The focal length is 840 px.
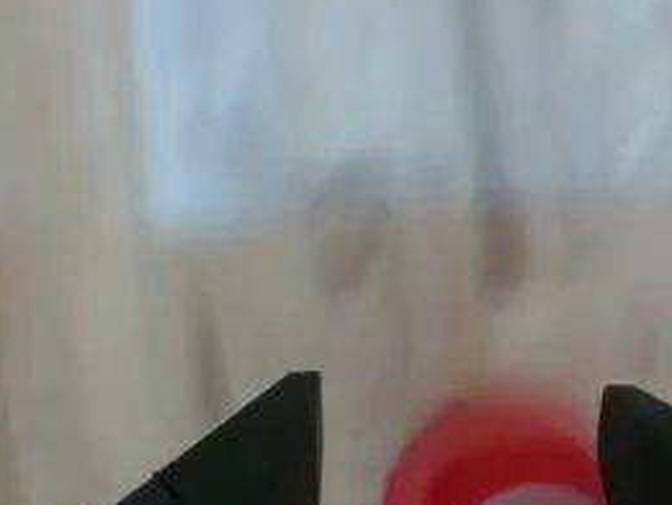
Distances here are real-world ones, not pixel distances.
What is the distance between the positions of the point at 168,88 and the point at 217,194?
26 mm

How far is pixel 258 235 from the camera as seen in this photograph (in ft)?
0.602

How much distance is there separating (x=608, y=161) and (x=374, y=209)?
0.167ft

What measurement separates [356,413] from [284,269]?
3.5 centimetres

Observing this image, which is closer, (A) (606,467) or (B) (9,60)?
(A) (606,467)

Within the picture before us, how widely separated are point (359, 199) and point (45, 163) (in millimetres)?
71

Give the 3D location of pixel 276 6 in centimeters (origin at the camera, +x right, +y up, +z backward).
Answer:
(-1.3, 5.3, -18.3)

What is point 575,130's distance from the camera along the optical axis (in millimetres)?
175

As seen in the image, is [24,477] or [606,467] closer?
[606,467]

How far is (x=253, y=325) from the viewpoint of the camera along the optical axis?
0.603 feet

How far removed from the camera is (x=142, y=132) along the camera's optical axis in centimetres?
18.7

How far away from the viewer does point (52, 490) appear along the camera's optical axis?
191 mm

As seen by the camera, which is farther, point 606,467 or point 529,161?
point 529,161

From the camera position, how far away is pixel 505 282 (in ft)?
0.580

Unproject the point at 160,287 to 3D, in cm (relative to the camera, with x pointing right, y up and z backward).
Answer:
(-3.8, -0.8, -18.7)

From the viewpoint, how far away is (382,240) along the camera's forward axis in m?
0.180

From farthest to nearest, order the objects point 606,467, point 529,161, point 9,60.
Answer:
point 9,60
point 529,161
point 606,467

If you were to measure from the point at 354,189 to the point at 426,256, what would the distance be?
2.1 centimetres

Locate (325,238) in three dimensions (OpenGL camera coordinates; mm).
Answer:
(-2, 3, -182)

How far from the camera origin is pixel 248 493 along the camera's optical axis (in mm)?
72

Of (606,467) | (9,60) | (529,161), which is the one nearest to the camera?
(606,467)

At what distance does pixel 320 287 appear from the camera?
0.182 meters

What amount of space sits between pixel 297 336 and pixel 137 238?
41 millimetres
